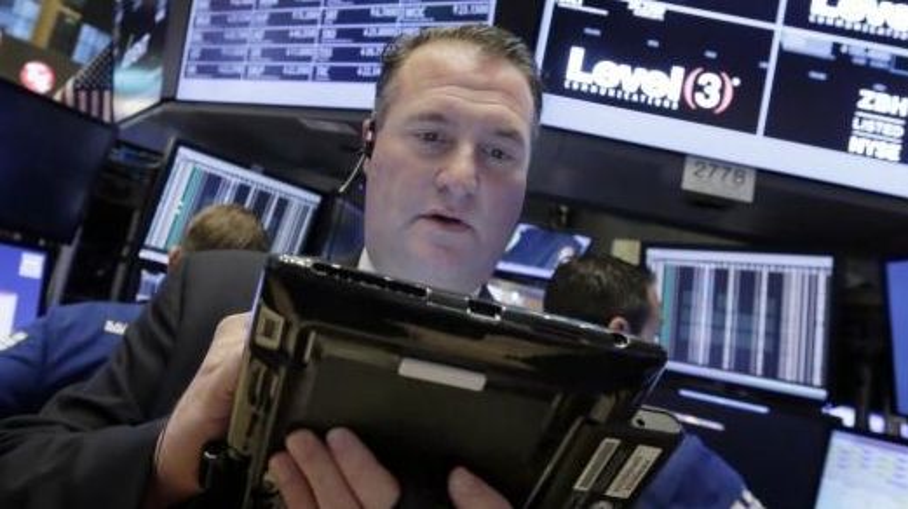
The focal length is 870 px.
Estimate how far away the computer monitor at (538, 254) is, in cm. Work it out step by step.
Edges: (513, 234), (587, 249)
True size ≈ 19.8 cm
Size in pixels = √((587 − 513)² + (249 − 234)²) = 76 px
Distance = focal length × true size / size in pixels = 870 × 19.8 / 76 = 226.7 cm
